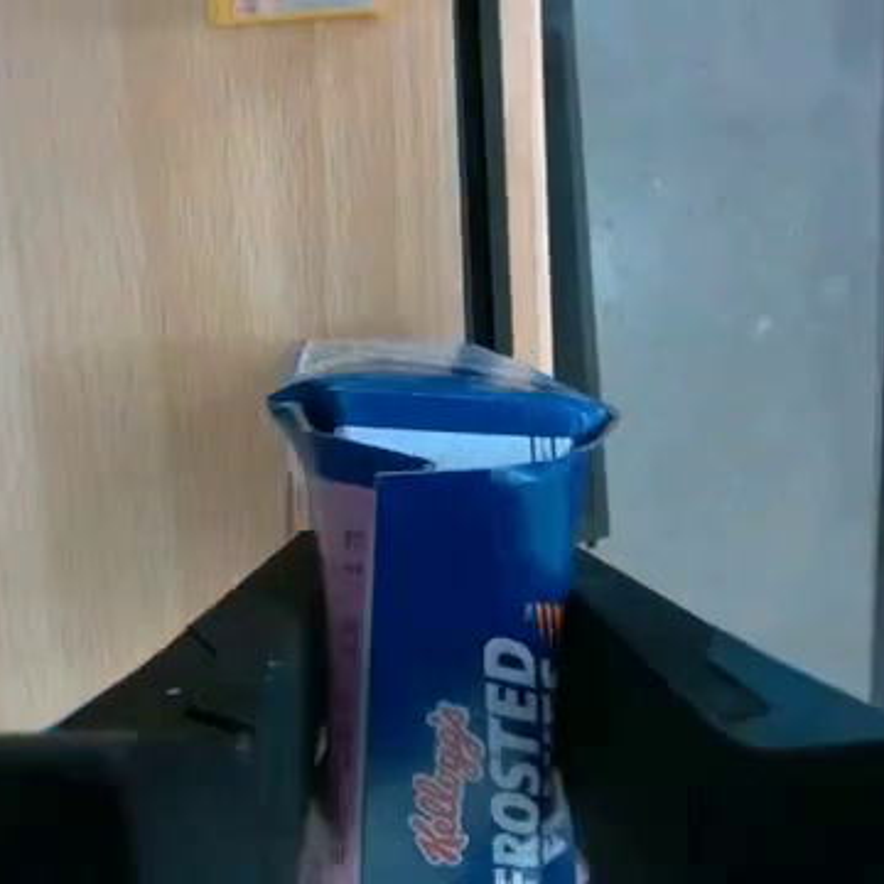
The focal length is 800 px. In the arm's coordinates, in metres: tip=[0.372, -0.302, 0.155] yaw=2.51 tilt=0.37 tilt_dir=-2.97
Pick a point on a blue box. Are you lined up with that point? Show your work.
Blue box: at (435, 642)
Going straight down, the gripper lands at: (309, 473)
Gap right in the picture ≈ -0.013 m (measured in the arm's xy plane; from this camera angle, the point appears right of the landing spot)
Gap up in the picture ≈ 0.002 m
Picture right, in the arm's axes = (cos(yaw), sin(yaw)) = (cos(2.51), sin(2.51)) = (-0.807, 0.590)
Picture up, in the arm's axes = (-sin(yaw), cos(yaw)) = (-0.590, -0.807)
Move = gap right × picture right + gap up × picture up = -0.013 × (-0.807, 0.590) + 0.002 × (-0.590, -0.807) = (0.009, -0.009) m
Target = tip + move = (0.372, -0.302) + (0.009, -0.009) = (0.381, -0.311) m
Distance to move = √(0.009² + (-0.009)²) = 0.013 m
Lined up (within 0.02 m)? 0.013 < 0.02, so yes
